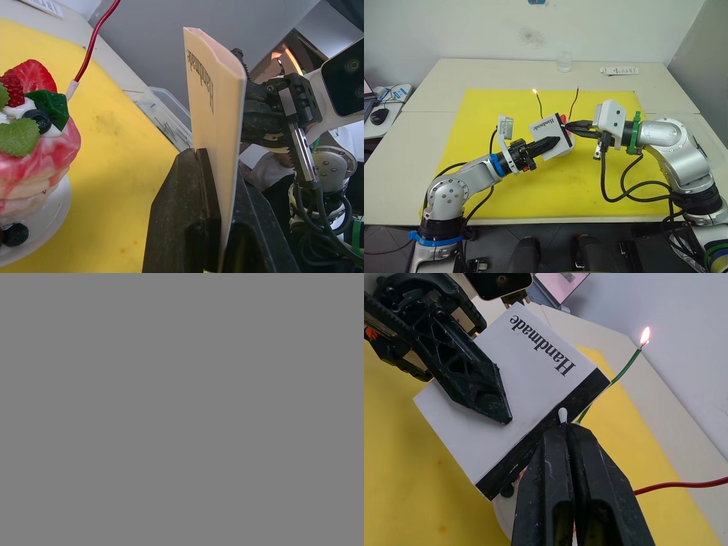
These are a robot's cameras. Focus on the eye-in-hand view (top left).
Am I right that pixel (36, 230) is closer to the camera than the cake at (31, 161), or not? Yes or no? no
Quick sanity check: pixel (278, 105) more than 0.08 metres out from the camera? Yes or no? yes
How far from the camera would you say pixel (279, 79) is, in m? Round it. Approximately 0.17 metres.
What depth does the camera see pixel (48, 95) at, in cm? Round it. 13 centimetres or so.
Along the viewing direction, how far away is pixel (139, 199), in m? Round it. Roughly 0.26 metres.
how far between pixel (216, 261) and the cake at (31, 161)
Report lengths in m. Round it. Roughly 0.11 metres.
